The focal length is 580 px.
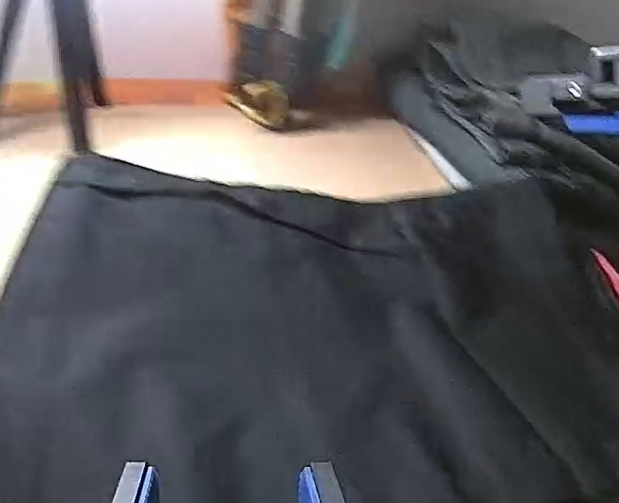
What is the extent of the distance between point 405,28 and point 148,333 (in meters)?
0.397

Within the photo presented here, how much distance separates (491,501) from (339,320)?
0.343 feet

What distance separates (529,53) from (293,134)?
0.223 metres

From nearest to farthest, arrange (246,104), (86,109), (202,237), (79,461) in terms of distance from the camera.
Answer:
(79,461), (202,237), (86,109), (246,104)

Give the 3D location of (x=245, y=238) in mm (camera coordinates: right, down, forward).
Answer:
(-31, -7, 281)

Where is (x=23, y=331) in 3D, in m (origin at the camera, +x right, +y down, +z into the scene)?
(-0.113, 0.030, 0.210)

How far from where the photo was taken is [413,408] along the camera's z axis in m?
0.216

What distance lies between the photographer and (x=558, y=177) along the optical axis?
0.326m

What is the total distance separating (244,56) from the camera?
0.433m

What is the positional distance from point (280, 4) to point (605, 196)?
0.256 metres

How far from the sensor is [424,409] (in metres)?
0.217

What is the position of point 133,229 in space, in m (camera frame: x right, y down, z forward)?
(-0.083, -0.011, 0.267)

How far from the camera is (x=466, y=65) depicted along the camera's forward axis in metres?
0.434

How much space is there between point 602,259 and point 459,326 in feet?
0.416

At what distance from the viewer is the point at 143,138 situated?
15.22 inches

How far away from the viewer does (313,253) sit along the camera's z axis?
287mm

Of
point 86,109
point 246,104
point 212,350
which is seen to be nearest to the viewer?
point 212,350

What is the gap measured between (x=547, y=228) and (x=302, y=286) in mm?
156

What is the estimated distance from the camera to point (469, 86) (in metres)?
0.420

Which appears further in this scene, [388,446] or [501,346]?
[501,346]

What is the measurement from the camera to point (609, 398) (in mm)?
237

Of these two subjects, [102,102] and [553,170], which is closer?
[553,170]

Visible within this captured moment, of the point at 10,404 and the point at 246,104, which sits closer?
the point at 10,404
